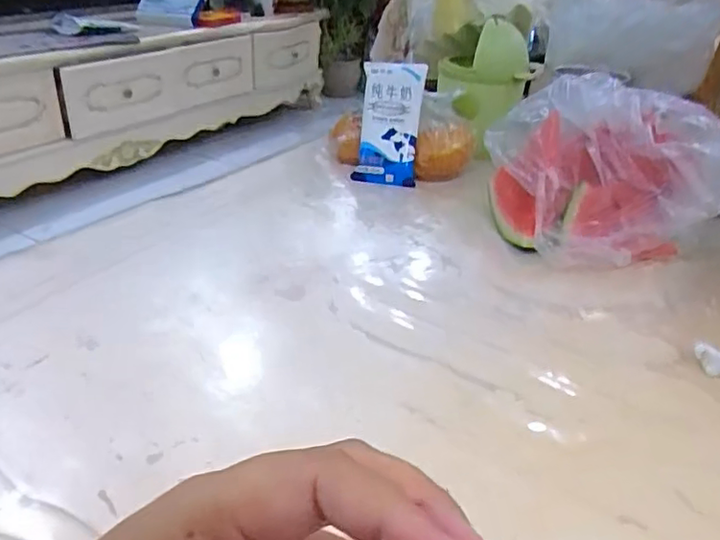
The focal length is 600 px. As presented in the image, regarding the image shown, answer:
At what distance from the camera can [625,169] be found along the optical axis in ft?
2.113

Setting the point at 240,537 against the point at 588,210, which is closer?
the point at 240,537

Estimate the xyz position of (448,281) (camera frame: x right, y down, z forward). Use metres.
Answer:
(0.090, 0.012, 0.621)

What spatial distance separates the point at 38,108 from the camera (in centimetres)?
172.3

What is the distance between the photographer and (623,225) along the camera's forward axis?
646 millimetres

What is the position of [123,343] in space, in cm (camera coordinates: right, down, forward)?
(-19.7, 6.1, 49.2)

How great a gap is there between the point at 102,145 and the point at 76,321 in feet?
5.391

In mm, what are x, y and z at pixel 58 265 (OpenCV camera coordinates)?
(-311, -5, 607)

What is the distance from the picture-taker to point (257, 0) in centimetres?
268.9

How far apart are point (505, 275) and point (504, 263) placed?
27mm

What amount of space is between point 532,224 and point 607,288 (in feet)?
0.332

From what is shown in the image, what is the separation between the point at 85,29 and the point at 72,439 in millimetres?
1881

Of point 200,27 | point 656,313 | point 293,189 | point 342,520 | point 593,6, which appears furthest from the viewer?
point 200,27

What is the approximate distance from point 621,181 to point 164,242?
1.625 ft

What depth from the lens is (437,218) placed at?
2.445 ft

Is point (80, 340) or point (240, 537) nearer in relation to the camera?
point (240, 537)

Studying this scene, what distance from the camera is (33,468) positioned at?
375 millimetres

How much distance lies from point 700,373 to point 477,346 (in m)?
0.178

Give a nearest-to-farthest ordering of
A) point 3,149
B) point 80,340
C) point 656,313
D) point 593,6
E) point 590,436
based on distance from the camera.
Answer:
point 590,436
point 80,340
point 656,313
point 593,6
point 3,149

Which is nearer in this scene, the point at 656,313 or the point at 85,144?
the point at 656,313

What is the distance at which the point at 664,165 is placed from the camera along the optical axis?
635 millimetres

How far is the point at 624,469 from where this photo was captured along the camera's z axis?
1.335 feet

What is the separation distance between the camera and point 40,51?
172.3cm
